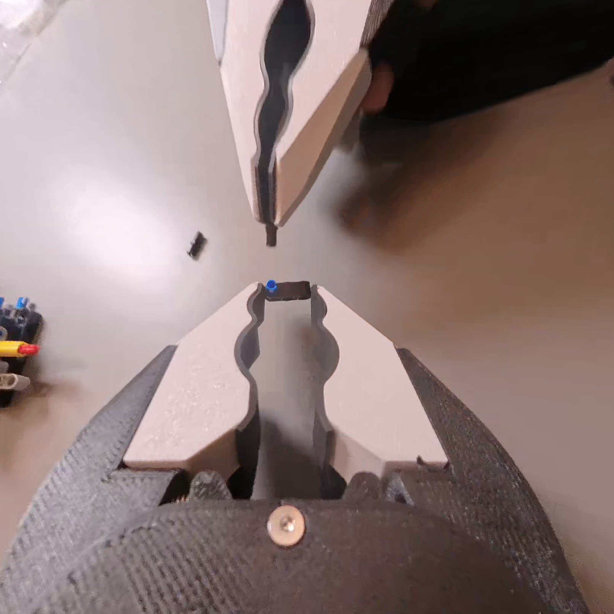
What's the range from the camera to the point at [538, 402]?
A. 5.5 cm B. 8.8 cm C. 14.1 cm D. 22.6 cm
C. 14.1 cm
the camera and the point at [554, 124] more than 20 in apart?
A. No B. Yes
A. No
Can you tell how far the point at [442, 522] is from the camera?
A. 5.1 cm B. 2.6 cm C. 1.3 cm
A. 5.1 cm
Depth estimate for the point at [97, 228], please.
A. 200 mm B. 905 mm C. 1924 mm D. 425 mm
A. 200 mm
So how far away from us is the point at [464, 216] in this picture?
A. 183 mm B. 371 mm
A. 183 mm
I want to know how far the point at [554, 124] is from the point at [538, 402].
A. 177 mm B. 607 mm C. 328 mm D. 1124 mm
A. 177 mm
